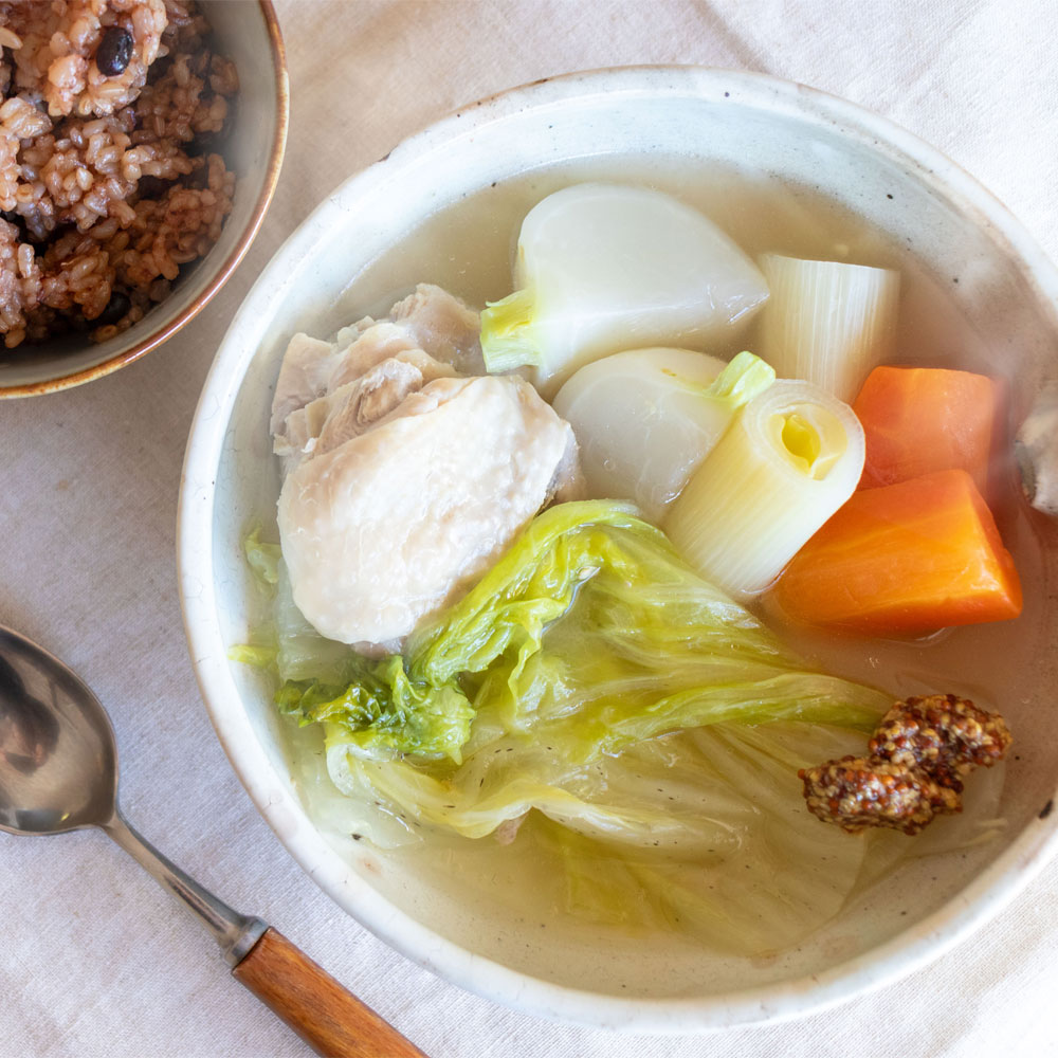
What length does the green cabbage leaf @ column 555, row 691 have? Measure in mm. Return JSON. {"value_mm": 116}
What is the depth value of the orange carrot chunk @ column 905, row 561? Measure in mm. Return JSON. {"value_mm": 284}
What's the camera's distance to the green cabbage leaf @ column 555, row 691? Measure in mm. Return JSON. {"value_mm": 290}
